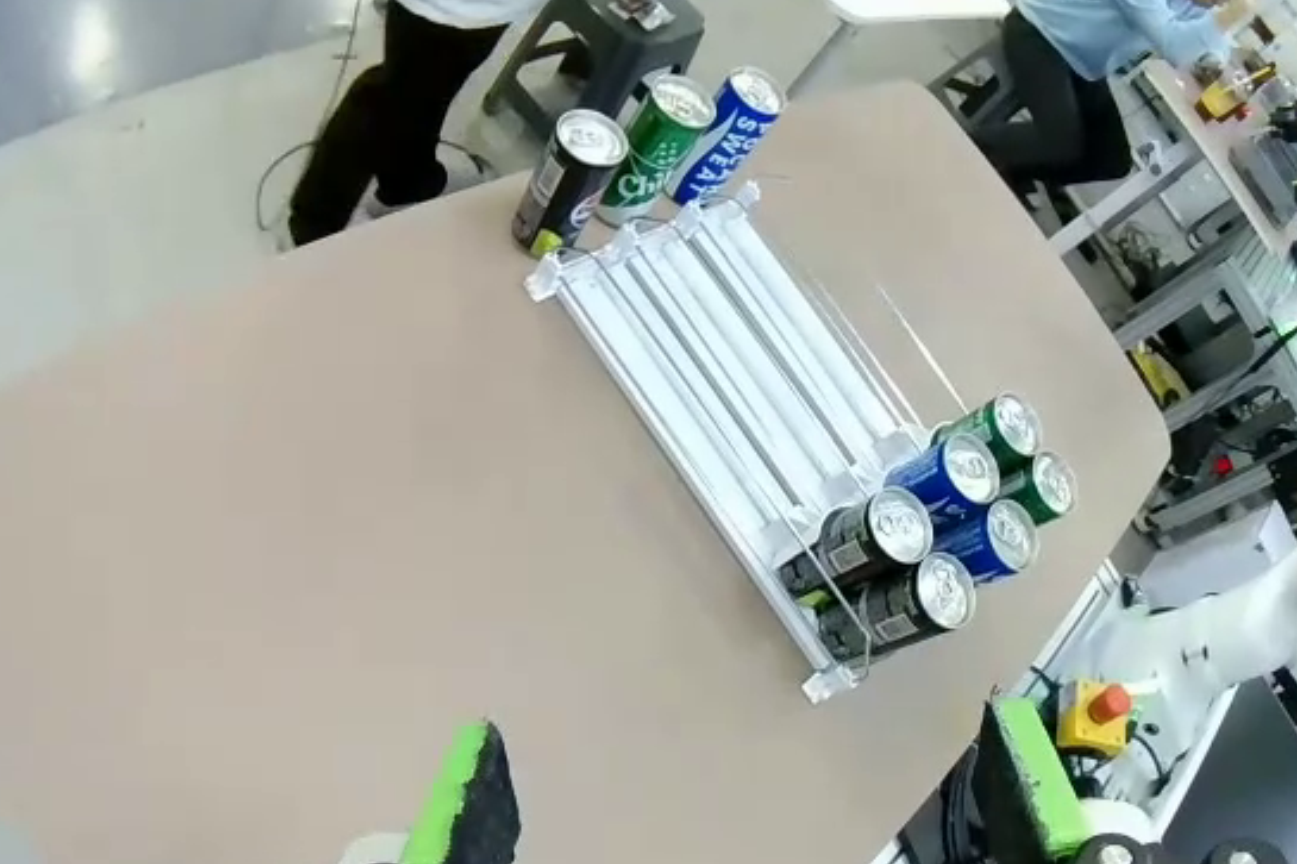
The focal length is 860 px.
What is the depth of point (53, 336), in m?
1.19
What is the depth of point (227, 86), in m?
1.50
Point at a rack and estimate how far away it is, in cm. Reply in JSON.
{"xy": [762, 393], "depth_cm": 68.4}
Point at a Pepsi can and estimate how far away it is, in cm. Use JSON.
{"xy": [953, 477], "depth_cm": 55.7}
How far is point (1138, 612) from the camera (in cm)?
101.4
